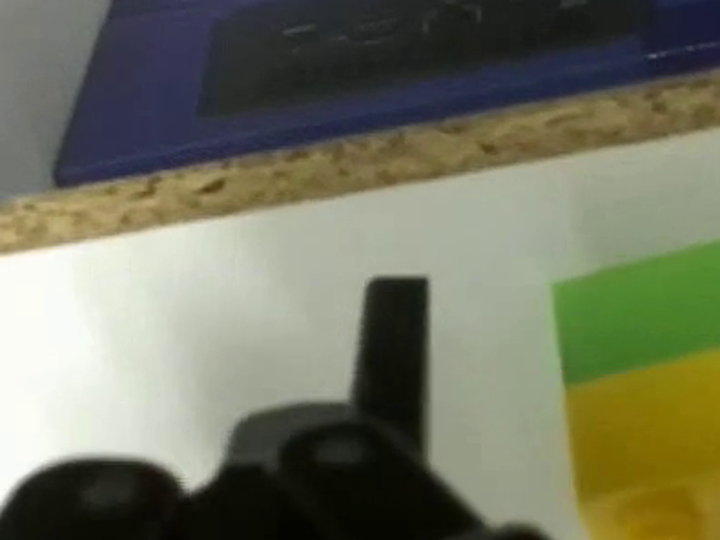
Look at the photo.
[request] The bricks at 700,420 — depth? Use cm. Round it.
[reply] 15 centimeters
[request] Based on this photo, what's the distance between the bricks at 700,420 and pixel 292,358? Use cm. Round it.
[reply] 6 centimeters
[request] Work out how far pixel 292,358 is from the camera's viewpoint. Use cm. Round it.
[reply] 18 centimeters
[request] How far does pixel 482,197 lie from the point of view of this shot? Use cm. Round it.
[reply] 16 centimeters
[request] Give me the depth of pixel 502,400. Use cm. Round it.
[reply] 18 centimeters
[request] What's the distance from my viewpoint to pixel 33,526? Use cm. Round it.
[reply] 11 centimeters
